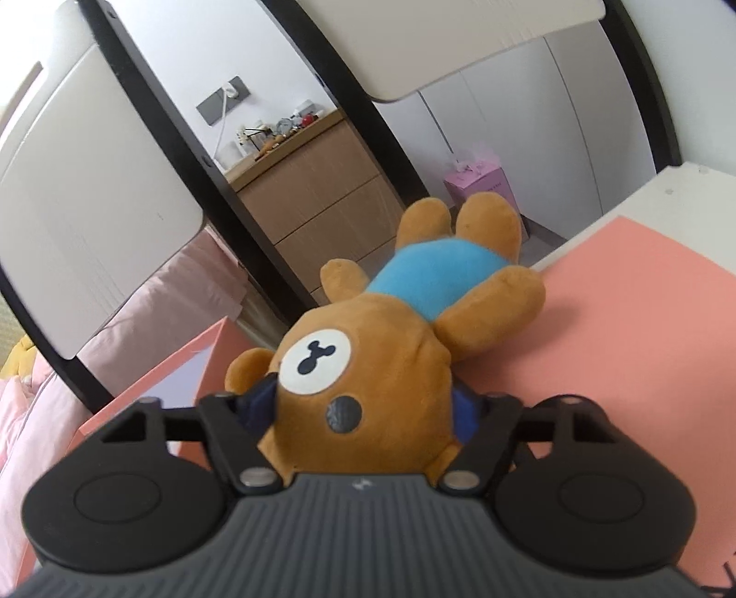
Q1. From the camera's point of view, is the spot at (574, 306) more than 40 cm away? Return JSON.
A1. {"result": false}

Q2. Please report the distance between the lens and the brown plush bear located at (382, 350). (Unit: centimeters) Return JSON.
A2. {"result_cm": 13}

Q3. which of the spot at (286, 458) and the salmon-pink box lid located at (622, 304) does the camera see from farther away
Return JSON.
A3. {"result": "salmon-pink box lid located at (622, 304)"}

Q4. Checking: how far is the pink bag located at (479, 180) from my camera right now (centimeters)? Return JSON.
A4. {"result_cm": 82}

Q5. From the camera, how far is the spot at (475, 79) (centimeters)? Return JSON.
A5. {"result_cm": 63}

